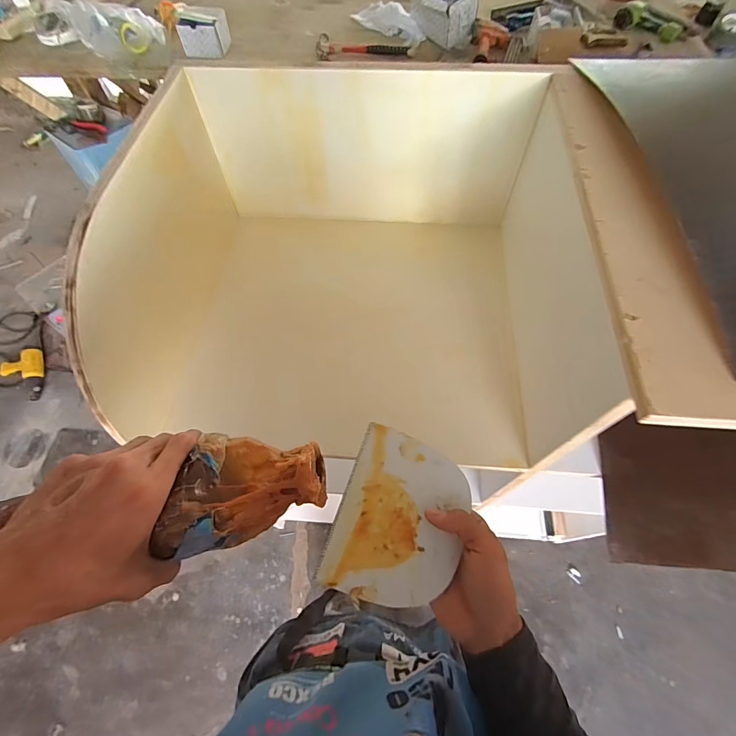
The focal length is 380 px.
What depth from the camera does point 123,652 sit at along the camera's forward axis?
1157mm

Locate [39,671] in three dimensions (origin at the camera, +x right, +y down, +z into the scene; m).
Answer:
(-0.972, 0.897, 1.136)

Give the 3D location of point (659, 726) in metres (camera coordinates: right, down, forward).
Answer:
(0.785, 0.967, 1.034)

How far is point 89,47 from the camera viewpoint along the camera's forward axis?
1154 mm

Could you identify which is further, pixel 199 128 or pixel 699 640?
pixel 699 640

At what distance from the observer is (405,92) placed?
22.45 inches

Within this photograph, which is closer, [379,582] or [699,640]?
[379,582]

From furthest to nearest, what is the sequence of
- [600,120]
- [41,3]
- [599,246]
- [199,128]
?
[41,3] > [199,128] > [600,120] > [599,246]

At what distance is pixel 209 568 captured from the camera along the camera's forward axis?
1.251m

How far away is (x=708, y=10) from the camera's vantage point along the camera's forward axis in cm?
140.0

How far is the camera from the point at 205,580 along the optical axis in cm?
123.6

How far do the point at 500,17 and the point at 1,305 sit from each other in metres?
2.227

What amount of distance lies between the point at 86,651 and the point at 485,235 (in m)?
1.600

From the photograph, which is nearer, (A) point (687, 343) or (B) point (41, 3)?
(A) point (687, 343)

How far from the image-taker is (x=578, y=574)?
1.210m

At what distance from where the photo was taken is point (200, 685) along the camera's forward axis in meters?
1.132

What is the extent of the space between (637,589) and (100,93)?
2456 millimetres

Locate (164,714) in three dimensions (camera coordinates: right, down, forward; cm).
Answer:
(-58.6, 99.6, 110.3)

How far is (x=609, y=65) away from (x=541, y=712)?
77.4 centimetres

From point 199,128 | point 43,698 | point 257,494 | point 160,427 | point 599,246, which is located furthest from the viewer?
point 43,698

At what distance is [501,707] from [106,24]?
5.537 feet

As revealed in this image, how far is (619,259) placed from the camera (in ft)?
1.237

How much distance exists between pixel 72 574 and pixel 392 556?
237 millimetres
